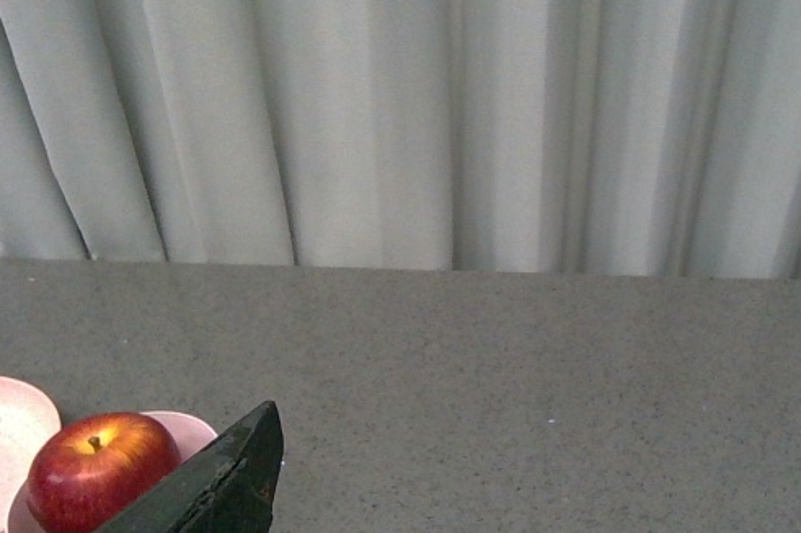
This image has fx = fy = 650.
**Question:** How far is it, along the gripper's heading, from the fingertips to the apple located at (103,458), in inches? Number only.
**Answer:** 7.2

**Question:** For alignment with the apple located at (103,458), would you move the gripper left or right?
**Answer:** left

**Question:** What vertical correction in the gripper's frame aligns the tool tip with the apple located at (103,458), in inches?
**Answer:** down 8.0

